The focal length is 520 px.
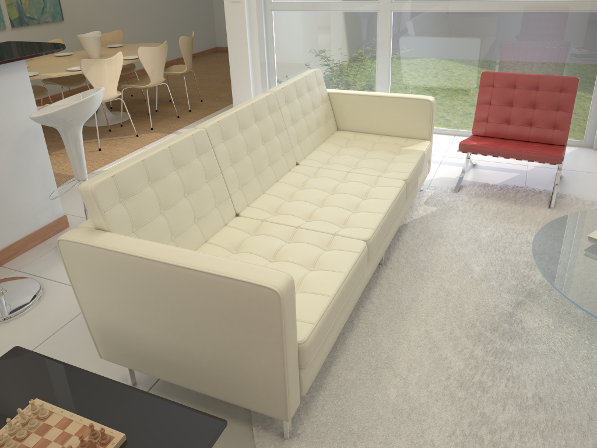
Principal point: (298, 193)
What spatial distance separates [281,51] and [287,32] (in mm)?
217

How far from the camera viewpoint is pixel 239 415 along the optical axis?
2097 millimetres

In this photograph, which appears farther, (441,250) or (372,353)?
(441,250)

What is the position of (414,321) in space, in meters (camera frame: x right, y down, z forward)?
(0.58, 0.64, 2.58)

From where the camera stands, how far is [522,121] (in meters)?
3.98

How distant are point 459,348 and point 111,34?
621 centimetres

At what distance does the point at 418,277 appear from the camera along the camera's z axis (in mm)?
2929

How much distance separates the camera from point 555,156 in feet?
11.5

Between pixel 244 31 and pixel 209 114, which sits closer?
pixel 244 31

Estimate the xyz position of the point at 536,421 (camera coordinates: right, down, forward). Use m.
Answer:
(0.92, 0.89, 2.01)

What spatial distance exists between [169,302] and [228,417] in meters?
0.59

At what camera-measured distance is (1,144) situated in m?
3.12

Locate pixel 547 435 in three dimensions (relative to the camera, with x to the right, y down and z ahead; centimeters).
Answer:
(94, 91, 195)

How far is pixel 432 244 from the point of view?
325 cm

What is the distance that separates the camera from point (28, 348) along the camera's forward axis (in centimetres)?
252

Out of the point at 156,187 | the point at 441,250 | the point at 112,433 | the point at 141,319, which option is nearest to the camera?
the point at 112,433

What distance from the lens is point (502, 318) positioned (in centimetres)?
257

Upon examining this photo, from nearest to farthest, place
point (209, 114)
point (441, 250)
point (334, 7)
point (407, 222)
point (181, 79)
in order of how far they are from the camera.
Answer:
point (441, 250)
point (407, 222)
point (334, 7)
point (209, 114)
point (181, 79)

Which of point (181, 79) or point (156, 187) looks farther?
point (181, 79)

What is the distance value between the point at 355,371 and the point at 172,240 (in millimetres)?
1004

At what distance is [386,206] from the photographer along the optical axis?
279cm

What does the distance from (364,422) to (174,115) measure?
4958mm

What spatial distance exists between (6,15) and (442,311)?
6.31 meters
